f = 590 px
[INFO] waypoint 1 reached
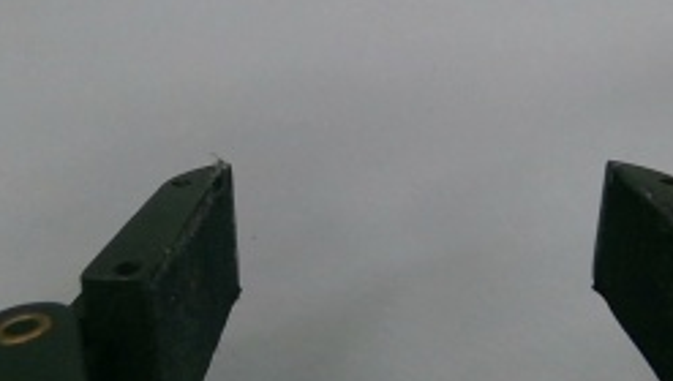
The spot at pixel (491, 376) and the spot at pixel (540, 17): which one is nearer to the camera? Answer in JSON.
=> {"estimate": "spot at pixel (491, 376)"}
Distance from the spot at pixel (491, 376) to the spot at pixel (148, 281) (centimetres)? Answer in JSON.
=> {"estimate_cm": 9.6}
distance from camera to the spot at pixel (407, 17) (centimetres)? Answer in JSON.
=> {"estimate_cm": 20.4}
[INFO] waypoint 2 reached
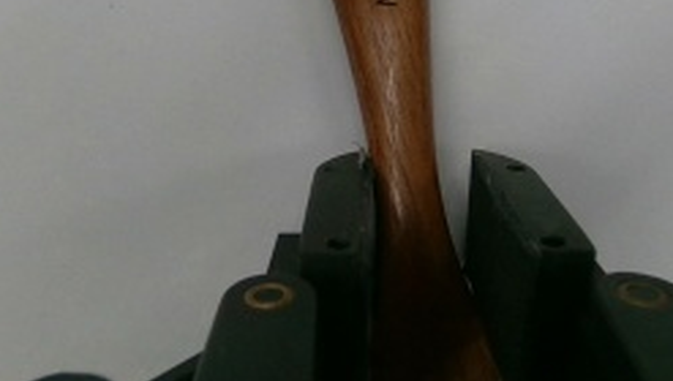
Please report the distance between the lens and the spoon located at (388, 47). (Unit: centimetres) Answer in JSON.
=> {"estimate_cm": 8.9}
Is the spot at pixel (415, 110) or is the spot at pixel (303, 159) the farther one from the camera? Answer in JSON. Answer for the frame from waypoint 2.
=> {"estimate": "spot at pixel (303, 159)"}
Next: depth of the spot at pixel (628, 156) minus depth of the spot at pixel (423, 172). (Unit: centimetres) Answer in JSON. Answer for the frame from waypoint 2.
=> {"estimate_cm": 2.2}
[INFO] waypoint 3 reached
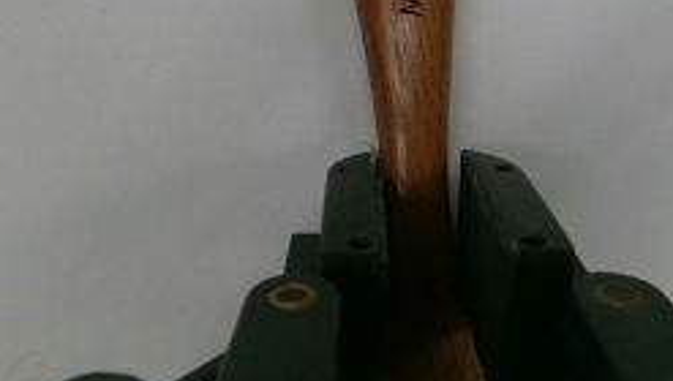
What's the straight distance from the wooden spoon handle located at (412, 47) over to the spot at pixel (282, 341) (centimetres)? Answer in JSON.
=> {"estimate_cm": 4.7}
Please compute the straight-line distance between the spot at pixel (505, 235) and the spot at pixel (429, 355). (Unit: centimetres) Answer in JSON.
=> {"estimate_cm": 2.8}
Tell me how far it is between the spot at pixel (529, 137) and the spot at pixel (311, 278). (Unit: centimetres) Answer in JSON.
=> {"estimate_cm": 5.8}
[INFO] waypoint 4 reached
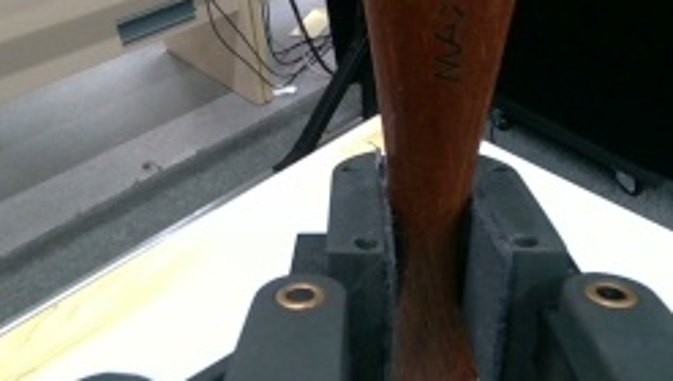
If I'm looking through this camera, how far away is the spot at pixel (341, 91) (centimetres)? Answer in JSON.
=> {"estimate_cm": 155.5}
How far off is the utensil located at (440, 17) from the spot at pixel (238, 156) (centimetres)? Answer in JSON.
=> {"estimate_cm": 165.3}
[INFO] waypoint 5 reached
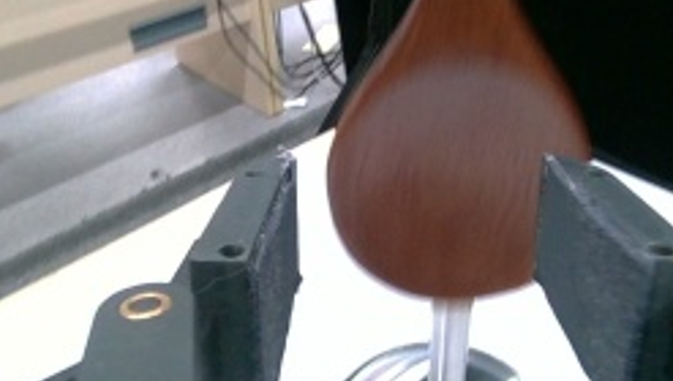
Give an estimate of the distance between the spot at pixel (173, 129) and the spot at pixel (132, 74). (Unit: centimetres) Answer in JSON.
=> {"estimate_cm": 44.7}
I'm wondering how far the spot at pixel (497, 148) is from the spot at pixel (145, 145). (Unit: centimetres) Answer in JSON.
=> {"estimate_cm": 169.7}
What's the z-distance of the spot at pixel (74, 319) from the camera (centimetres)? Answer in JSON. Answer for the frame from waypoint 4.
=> {"estimate_cm": 50.9}
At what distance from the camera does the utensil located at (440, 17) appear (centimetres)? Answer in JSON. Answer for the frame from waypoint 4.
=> {"estimate_cm": 6.9}
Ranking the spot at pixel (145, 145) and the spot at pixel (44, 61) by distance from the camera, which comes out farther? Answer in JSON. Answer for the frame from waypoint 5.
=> {"estimate": "spot at pixel (145, 145)"}
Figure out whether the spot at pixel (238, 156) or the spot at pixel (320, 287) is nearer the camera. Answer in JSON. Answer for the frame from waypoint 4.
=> {"estimate": "spot at pixel (320, 287)"}
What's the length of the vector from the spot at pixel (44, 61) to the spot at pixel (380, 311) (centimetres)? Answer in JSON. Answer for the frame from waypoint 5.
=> {"estimate_cm": 121.9}
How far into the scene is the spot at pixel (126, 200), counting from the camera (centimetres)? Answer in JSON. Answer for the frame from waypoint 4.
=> {"estimate_cm": 157.3}
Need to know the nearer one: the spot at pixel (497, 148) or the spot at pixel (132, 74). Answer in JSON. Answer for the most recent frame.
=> {"estimate": "spot at pixel (497, 148)"}
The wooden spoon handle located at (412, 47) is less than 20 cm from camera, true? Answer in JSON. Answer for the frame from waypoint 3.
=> {"estimate": true}
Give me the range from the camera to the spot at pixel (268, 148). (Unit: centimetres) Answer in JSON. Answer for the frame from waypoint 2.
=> {"estimate_cm": 11.3}
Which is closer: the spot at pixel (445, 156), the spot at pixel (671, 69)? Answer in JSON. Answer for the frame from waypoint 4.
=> {"estimate": "spot at pixel (445, 156)"}
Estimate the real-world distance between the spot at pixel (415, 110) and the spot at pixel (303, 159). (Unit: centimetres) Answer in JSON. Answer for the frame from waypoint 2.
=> {"estimate_cm": 3.0}
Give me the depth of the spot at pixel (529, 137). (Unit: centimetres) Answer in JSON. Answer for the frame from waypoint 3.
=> {"estimate_cm": 11.2}
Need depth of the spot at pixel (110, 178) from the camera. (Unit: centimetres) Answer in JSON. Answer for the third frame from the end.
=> {"estimate_cm": 11.4}
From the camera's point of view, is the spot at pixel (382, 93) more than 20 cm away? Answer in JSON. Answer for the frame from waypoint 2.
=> {"estimate": false}
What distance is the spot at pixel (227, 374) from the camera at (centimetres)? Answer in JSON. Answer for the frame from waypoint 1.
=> {"estimate_cm": 13.4}
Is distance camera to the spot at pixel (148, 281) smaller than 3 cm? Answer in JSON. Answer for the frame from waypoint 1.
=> {"estimate": false}
